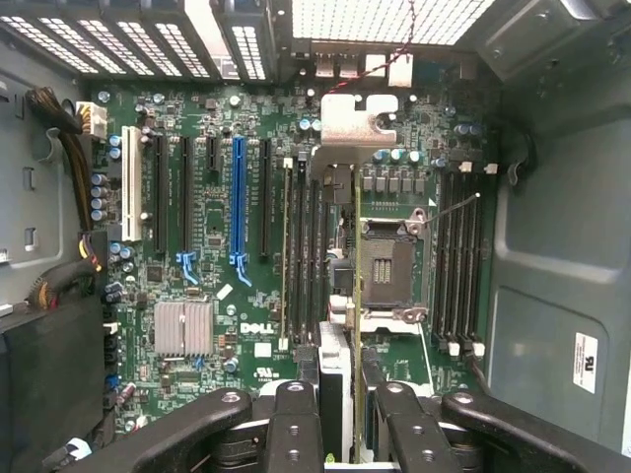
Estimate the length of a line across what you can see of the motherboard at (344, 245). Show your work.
Actual size ≈ 30.2 cm
Opposite edges: (110, 258), (491, 238)
Size in the image = sqrt((491 - 110)^2 + (258 - 238)^2) = 382 px
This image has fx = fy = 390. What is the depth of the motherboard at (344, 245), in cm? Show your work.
Distance = focal length * actual size / size in the image = 390 * 30.2 / 382 = 30.8 cm
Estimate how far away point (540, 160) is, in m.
0.263
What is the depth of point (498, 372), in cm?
30.6
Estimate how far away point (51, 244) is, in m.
0.266
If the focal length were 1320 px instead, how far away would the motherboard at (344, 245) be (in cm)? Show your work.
Distance = focal length * actual size / size in the image = 1320 * 30.2 / 382 = 104.4 cm
